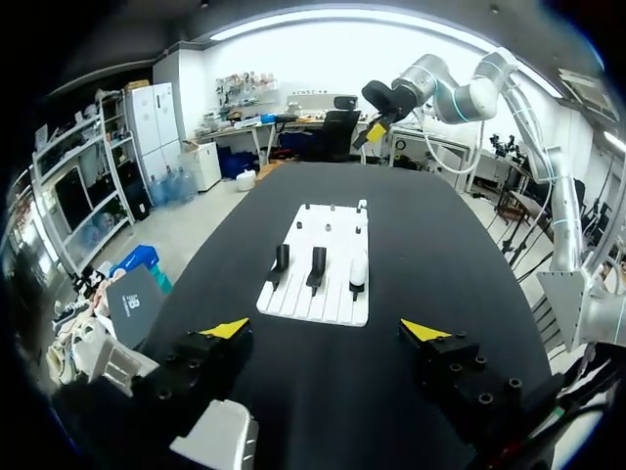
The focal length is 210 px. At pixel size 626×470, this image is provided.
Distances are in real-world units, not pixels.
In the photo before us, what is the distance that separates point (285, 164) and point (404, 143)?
233.3cm

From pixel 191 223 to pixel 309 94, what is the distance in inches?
95.23

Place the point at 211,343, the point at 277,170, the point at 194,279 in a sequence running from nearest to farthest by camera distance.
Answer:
the point at 211,343, the point at 194,279, the point at 277,170

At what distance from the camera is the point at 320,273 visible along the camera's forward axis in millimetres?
301

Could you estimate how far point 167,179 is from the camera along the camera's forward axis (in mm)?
2092

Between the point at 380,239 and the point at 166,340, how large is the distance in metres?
0.43

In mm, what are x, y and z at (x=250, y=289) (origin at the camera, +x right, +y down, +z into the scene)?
(-123, 69, 312)

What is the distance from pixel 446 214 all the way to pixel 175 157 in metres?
3.65

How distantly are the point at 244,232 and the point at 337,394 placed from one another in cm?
36.7

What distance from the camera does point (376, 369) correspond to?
216mm

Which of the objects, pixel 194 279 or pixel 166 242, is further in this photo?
pixel 166 242

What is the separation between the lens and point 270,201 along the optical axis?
1.756 feet

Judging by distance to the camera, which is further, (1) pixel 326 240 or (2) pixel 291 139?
(2) pixel 291 139

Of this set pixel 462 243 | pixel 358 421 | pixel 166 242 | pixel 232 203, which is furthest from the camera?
pixel 232 203

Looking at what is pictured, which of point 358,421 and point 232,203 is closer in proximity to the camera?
point 358,421

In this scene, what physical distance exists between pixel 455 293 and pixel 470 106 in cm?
40.9

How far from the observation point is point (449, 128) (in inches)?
87.46

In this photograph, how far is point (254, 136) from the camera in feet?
8.11

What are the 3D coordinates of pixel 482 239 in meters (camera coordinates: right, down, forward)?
(0.395, -0.019, 0.418)

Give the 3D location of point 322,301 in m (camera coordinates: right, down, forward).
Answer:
(-0.007, 0.078, 0.289)

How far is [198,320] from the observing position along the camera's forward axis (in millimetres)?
259

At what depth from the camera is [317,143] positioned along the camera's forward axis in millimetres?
2059

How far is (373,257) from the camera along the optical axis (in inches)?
14.62
